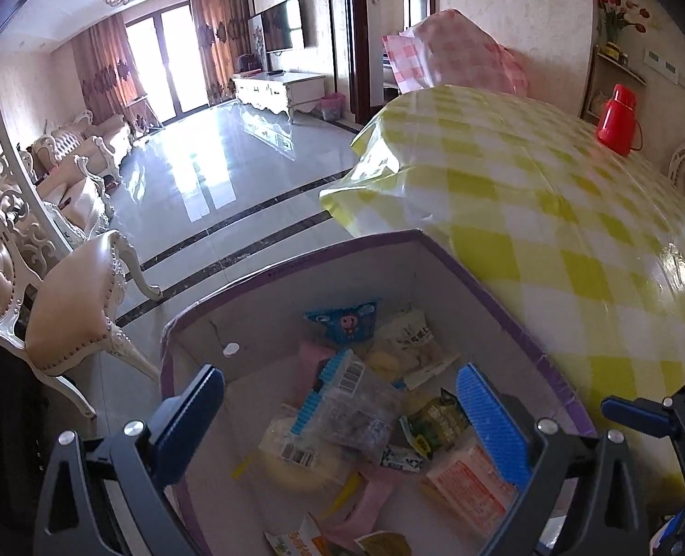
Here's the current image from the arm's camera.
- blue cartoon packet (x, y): (344, 324)
